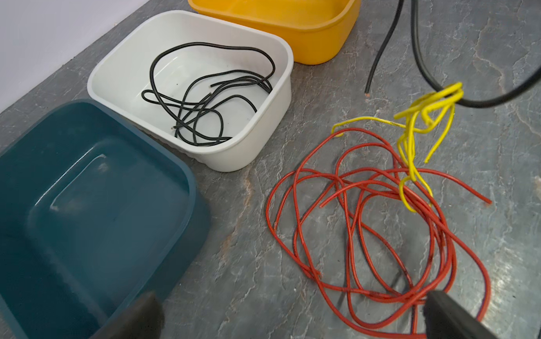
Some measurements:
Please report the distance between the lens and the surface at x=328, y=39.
It's about 31.8 centimetres away.
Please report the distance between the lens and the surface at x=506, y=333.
It's about 19.6 centimetres away.
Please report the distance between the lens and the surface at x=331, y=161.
It's about 29.2 centimetres away.
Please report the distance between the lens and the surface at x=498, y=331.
It's about 19.8 centimetres away.
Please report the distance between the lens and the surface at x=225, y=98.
It's about 36.3 centimetres away.
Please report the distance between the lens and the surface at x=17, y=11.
It's about 44.6 centimetres away.
